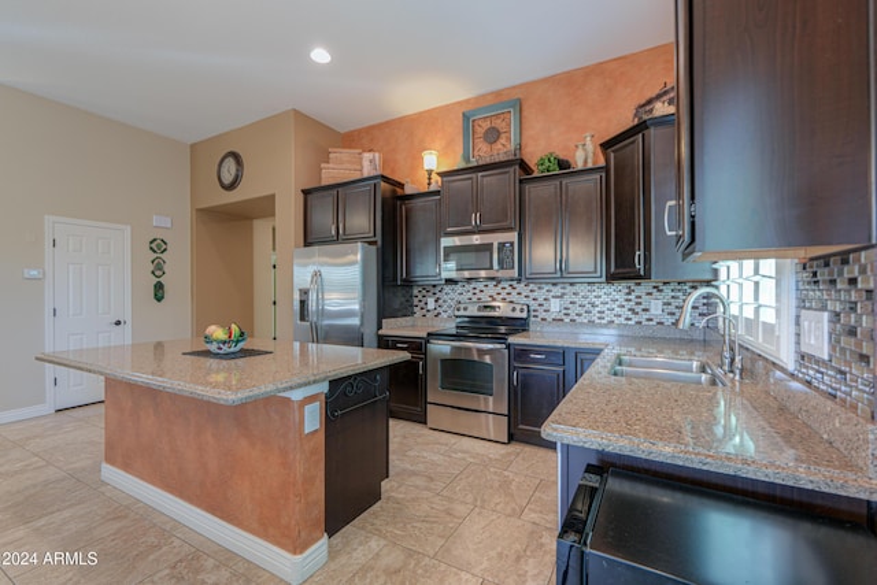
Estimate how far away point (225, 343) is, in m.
2.119
